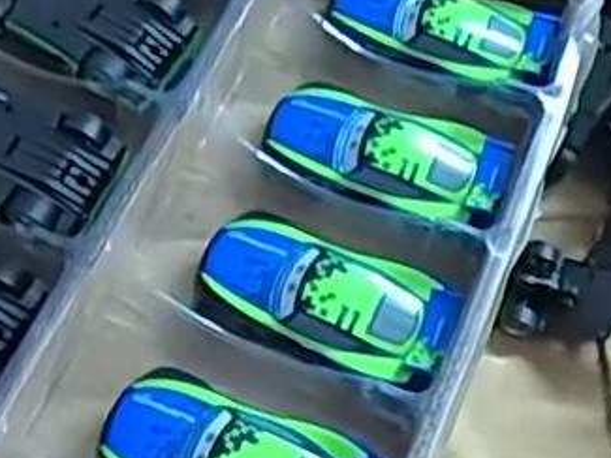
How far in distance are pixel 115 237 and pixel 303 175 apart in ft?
0.311

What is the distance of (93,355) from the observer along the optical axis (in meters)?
0.461

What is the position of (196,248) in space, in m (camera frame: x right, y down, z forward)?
(-0.049, 0.009, 0.494)

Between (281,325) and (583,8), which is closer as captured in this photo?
(281,325)

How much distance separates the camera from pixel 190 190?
1.677ft

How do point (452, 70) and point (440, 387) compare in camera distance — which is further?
point (452, 70)

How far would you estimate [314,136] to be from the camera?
19.92 inches

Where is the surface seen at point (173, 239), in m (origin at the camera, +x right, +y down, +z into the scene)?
(-0.059, 0.005, 0.499)

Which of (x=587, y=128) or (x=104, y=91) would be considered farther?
(x=587, y=128)

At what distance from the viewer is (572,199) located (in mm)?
715

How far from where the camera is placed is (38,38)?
0.507 m

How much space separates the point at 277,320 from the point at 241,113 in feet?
0.385

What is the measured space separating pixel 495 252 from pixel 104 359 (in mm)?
168

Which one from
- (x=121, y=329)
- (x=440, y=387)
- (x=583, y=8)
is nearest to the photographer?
(x=440, y=387)

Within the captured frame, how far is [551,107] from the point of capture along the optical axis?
49.4cm

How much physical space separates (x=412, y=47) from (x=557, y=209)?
8.74 inches

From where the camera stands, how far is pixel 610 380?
65.9cm

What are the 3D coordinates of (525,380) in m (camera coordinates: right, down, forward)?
(0.128, 0.088, 0.656)

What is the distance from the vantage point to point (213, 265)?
0.470 m

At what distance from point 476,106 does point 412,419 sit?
0.167m

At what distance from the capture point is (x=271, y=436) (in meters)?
0.430

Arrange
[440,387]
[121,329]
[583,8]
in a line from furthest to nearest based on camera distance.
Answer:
[583,8] → [121,329] → [440,387]

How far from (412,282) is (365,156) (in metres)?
0.062
